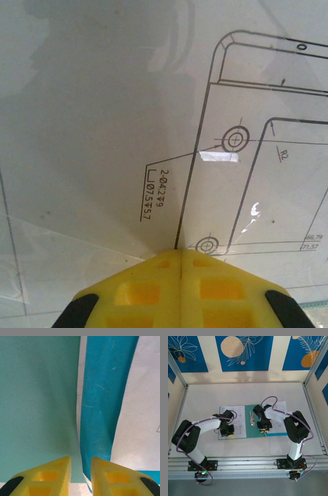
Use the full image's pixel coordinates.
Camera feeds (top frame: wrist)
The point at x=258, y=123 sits 2 in from the camera.
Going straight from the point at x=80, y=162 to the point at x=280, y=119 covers 2 in.
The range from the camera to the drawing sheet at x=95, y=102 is 2 in.
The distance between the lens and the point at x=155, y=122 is 2 in.
